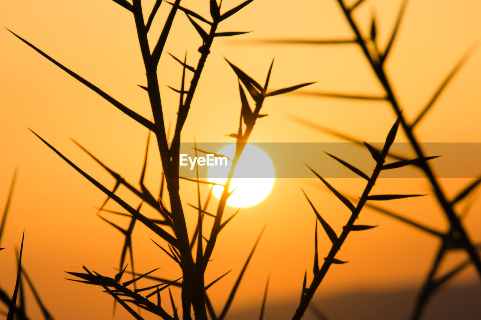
How long do you think the leaf spike at (316, 250) is? [centimeters] 2.0
Where along the depth axis is the leaf spike at (316, 250), counting from the camera? [centimeters] 18.9
